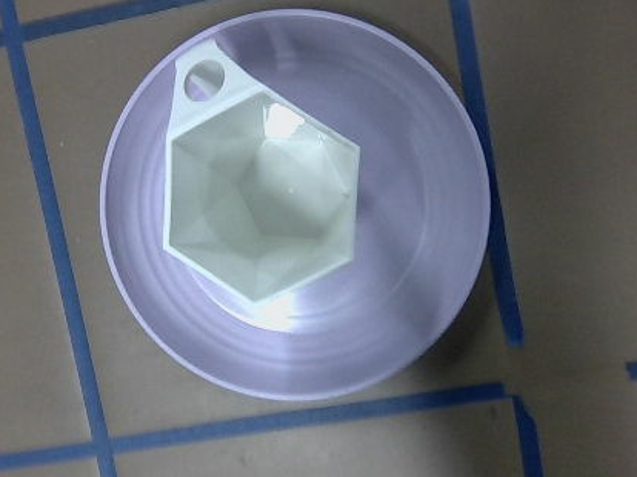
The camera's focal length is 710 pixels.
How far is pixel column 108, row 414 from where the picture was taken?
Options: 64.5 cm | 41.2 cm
41.2 cm
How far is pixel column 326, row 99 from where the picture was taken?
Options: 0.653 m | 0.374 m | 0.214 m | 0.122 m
0.374 m
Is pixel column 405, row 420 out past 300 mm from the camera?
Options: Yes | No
Yes
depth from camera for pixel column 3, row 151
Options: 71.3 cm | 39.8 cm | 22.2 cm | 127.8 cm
39.8 cm
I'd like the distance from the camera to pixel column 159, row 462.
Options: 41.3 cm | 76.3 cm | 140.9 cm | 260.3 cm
41.3 cm
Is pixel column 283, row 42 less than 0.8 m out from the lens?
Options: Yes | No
Yes
